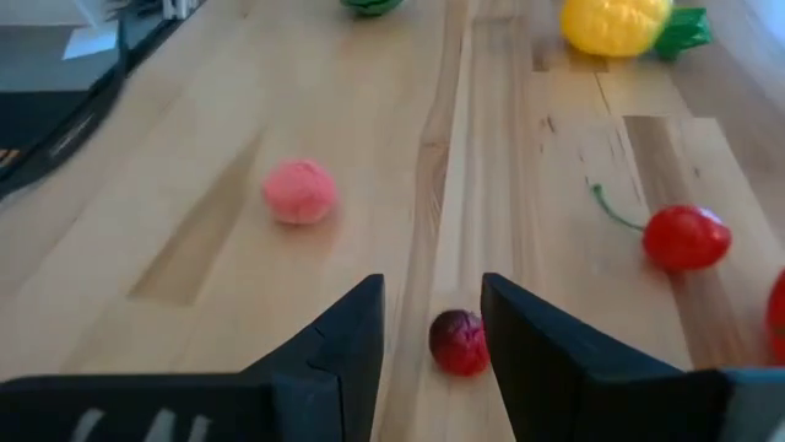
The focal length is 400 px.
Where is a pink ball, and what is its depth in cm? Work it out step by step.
Position in the image: (299, 192)
Opposite edges: (263, 192), (336, 192)
Size in pixels = 336 - 263 = 73 px
Real size ~ 3.0 cm
Distance = focal length * real size / size in pixels = 400 * 3.0 / 73 = 16.4 cm
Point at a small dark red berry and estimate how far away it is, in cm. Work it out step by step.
Position in the image: (459, 341)
Opposite edges: (459, 310), (459, 376)
Size in pixels = 376 - 310 = 66 px
Real size ~ 2.1 cm
Distance = focal length * real size / size in pixels = 400 * 2.1 / 66 = 12.7 cm
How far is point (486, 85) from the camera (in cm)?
23.3
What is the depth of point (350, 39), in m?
0.280
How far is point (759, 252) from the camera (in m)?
0.152
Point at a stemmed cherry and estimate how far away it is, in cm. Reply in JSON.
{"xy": [685, 236], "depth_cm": 13.7}
